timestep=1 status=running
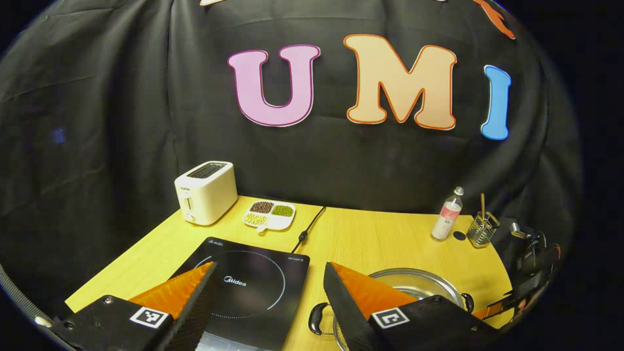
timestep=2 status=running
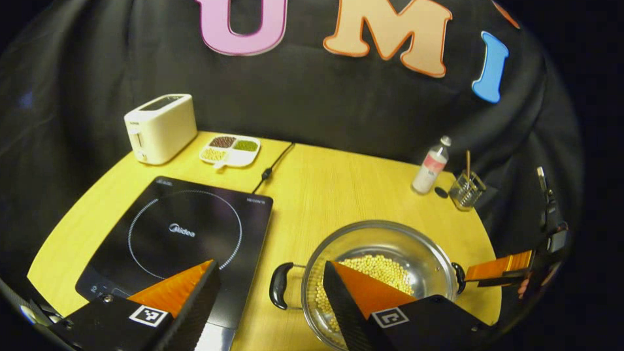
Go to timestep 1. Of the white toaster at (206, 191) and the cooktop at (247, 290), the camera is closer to the cooktop.
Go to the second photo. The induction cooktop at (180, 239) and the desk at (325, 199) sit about 0.297 meters from each other.
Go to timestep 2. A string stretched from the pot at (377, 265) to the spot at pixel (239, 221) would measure 0.244 meters.
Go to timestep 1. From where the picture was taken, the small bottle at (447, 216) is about 0.479 meters away.
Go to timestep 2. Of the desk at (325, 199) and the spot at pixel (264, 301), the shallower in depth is the spot at pixel (264, 301).
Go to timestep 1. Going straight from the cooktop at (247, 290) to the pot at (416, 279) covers 0.332 meters.
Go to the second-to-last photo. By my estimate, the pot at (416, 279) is 0.337 meters from the camera.
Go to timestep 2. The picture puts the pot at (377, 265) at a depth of 0.314 meters.
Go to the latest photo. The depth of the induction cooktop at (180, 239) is 0.245 meters.
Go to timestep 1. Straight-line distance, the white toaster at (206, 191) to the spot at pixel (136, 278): 0.331 meters.
